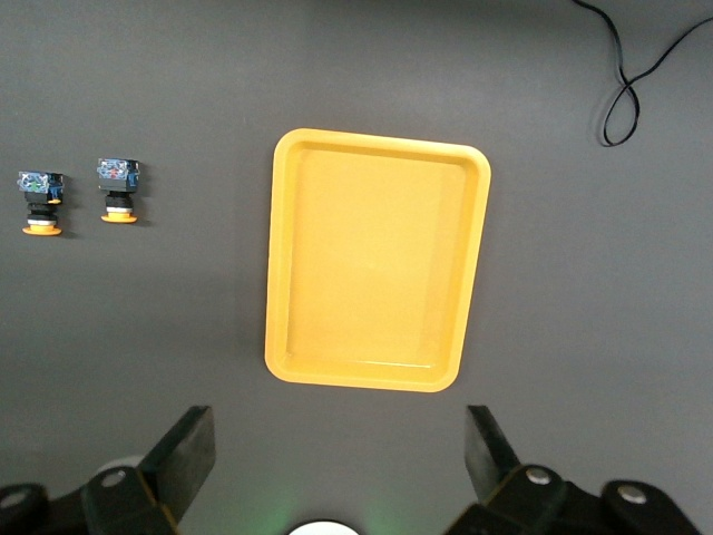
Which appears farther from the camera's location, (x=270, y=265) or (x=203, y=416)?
(x=270, y=265)

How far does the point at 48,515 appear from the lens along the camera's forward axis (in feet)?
0.323

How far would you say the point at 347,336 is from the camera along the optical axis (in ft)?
1.989

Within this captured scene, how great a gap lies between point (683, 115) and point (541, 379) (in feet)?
1.302

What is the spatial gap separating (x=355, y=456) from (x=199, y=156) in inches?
19.13

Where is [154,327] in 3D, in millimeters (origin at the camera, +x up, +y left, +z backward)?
(-81, 287, -599)

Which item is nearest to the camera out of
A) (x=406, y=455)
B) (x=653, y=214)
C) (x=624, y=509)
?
(x=624, y=509)

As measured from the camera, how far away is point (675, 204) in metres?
0.573

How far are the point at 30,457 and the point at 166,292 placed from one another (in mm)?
347

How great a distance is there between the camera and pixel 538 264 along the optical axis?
1.934ft

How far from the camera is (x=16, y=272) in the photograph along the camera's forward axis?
57.6 cm

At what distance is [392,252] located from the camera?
57.8 centimetres

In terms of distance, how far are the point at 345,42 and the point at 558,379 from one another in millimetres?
547

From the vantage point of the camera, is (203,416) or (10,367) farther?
(10,367)

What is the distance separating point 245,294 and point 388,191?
0.781 ft

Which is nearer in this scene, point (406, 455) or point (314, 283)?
point (314, 283)

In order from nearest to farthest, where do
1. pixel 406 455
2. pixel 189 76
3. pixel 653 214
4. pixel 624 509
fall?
pixel 624 509 < pixel 189 76 < pixel 653 214 < pixel 406 455

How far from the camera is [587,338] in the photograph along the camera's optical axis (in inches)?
24.34

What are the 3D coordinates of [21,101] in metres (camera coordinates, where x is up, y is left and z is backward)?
(0.205, 0.414, -0.524)

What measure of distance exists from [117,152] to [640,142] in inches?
26.32

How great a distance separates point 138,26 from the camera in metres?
0.506

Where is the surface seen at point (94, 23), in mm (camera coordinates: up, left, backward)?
(289, 314, -504)

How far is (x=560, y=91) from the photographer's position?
1.752 ft
